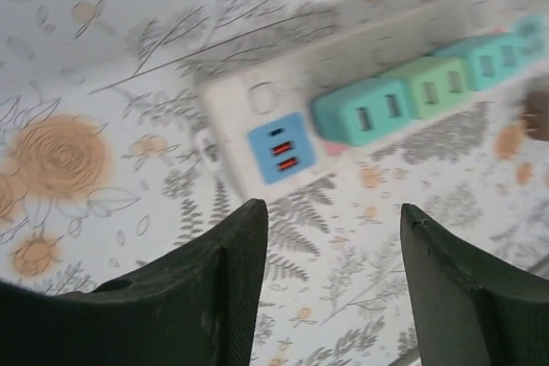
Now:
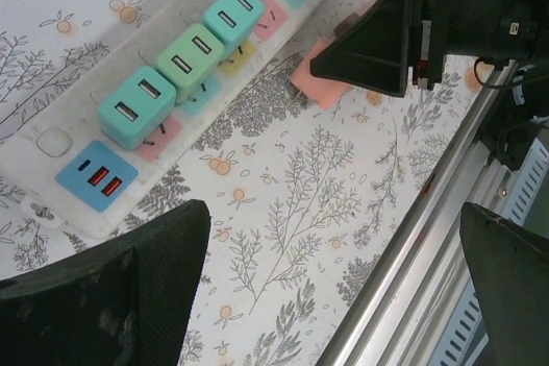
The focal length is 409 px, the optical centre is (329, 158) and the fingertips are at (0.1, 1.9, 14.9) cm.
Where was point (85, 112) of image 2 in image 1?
[303, 80]
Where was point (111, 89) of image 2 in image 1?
[338, 72]
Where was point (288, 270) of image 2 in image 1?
[371, 301]
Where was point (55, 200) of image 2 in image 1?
[238, 155]
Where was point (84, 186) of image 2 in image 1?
[266, 152]
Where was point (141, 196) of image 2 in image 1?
[304, 184]
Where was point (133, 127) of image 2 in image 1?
[362, 137]
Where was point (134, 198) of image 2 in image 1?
[299, 184]
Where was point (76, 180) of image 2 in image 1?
[262, 144]
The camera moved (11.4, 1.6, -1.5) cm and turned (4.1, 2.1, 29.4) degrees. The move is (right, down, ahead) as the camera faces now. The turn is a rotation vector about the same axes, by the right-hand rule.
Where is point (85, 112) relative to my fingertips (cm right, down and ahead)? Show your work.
In image 1: (303, 80)
Lens distortion: small
Without the rotation = (303, 80) rotated by (-4.1, -2.1, -29.4) degrees = (261, 135)
Parallax in x = 261 - 85 = 176 px
Pixels from centre = 261 - 329 = -68 px
Depth = (focal length * move right - pixels from centre * move ahead) / parallax = (409 * 11.4 - (-68) * (-1.5)) / 176 = (4662.6 - 102) / 176 = 4560.6 / 176 = 25.9 cm
Right of the camera = (x - centre x) * depth / focal length = (85 - 329) * 25.9 / 409 = -15.5 cm
Down from the camera = (y - centre y) * depth / focal length = (112 - 158) * 25.9 / 409 = -2.9 cm
Offset = (right, down, depth) - fingertips = (-15.5, -2.9, 25.9) - (0.1, 1.9, 14.9) = (-15.6, -4.8, 11.0) cm
Between the fingers? no
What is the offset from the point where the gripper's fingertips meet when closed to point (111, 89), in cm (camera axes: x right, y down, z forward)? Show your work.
In image 1: (338, 72)
Lens distortion: small
Without the rotation = (338, 72) rotated by (-4.1, -2.1, -29.4) degrees = (288, 111)
Parallax in x = 288 - 111 = 177 px
Pixels from centre = 288 - 329 = -41 px
Depth = (focal length * move right - pixels from centre * move ahead) / parallax = (409 * 11.4 - (-41) * (-1.5)) / 177 = (4662.6 - 61.5) / 177 = 4601.1 / 177 = 26.0 cm
Right of the camera = (x - centre x) * depth / focal length = (111 - 329) * 26.0 / 409 = -13.9 cm
Down from the camera = (y - centre y) * depth / focal length = (89 - 158) * 26.0 / 409 = -4.4 cm
Offset = (right, down, depth) - fingertips = (-13.9, -4.4, 26.0) - (0.1, 1.9, 14.9) = (-14.0, -6.3, 11.1) cm
Between the fingers? no
